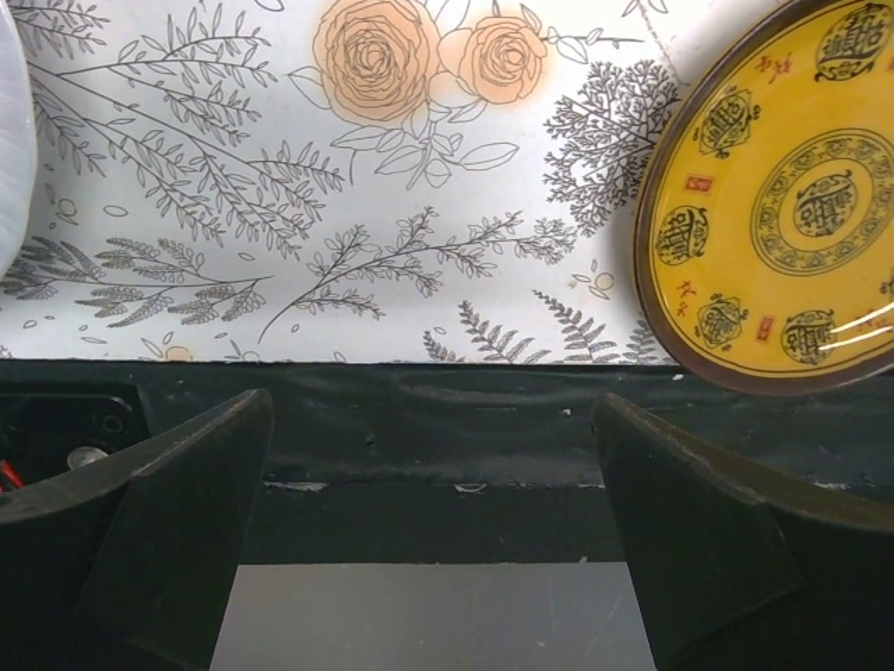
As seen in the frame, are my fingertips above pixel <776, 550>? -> Yes.
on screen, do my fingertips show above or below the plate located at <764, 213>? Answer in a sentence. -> The fingertips appear below the plate located at <764, 213> in the camera image.
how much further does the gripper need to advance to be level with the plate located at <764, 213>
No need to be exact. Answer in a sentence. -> Ignoring sideways offset, the plate located at <764, 213> is ahead of the fingertips along the approach axis by 3 inches.
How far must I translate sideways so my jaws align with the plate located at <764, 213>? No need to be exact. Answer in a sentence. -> The arm's lateral step to align the jaws with the plate located at <764, 213> is 5 inches right.
